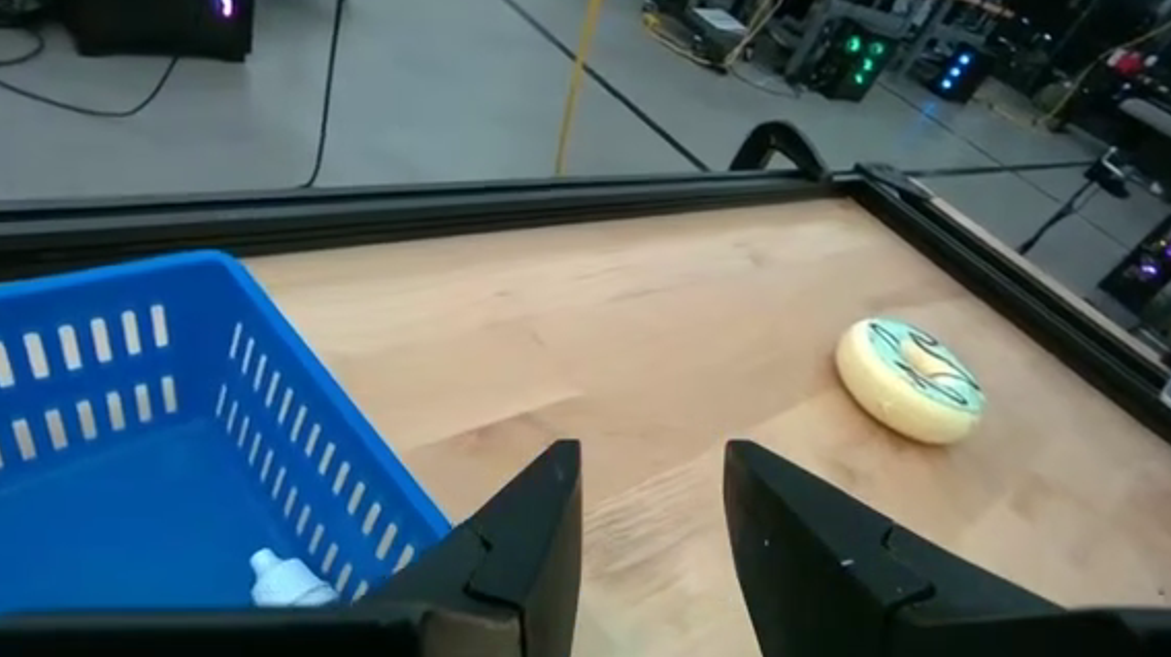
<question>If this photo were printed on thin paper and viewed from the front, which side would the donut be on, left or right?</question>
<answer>Right</answer>
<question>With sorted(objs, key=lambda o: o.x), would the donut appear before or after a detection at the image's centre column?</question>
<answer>After</answer>
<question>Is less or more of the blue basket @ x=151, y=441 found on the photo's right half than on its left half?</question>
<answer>Less</answer>
